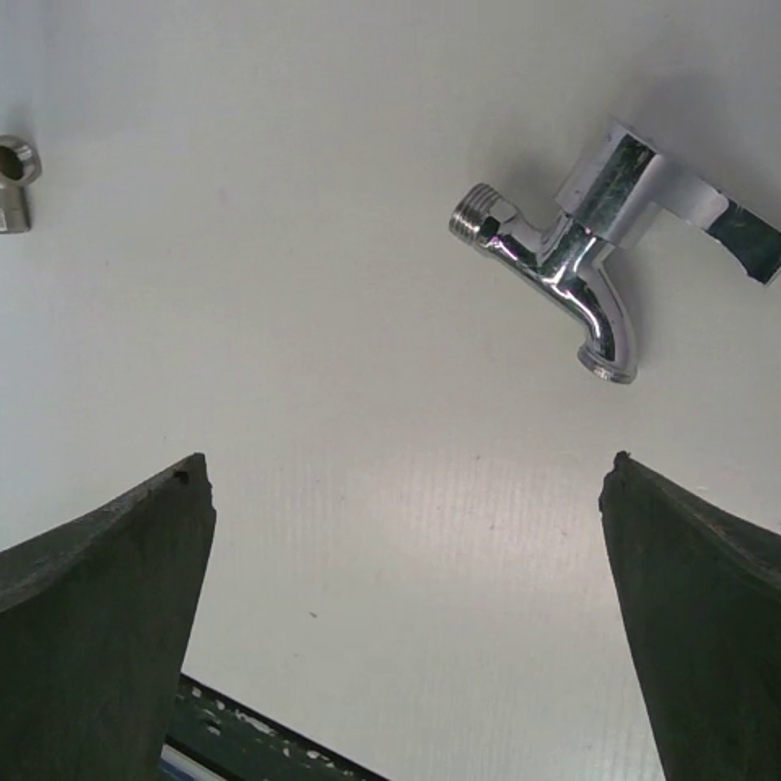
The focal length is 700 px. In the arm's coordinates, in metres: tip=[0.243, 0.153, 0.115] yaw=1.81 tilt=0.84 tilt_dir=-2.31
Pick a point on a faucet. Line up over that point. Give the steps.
Faucet: pixel (627, 183)
Where the gripper would land: (576, 380)
Gap right in the picture ≈ 0.019 m
Gap up in the picture ≈ 0.063 m
Picture right, in the arm's axes = (cos(yaw), sin(yaw)) = (cos(1.81), sin(1.81)) = (-0.237, 0.972)
Picture up, in the arm's axes = (-sin(yaw), cos(yaw)) = (-0.972, -0.237)
Move = gap right · picture right + gap up · picture up = 0.019 · (-0.237, 0.972) + 0.063 · (-0.972, -0.237) = (-0.066, 0.004) m
Goal = tip + move = (0.243, 0.153) + (-0.066, 0.004) = (0.177, 0.157) m
Length of the move = √((-0.066)² + 0.004²) = 0.066 m
Already lined up (within 0.02 m)? 0.066 ≥ 0.02, so no
